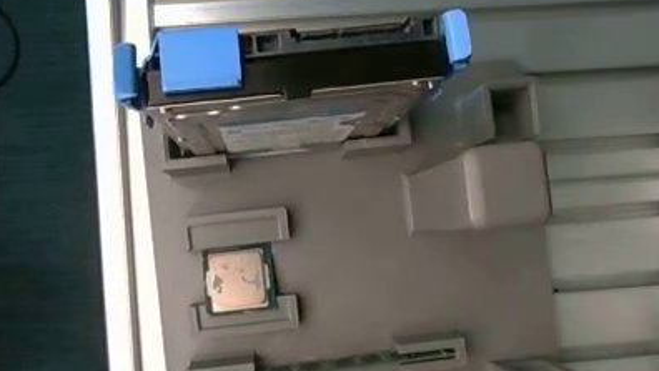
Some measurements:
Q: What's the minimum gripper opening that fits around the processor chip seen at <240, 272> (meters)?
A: 0.036 meters.
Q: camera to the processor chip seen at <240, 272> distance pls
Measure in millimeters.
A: 354 millimeters.
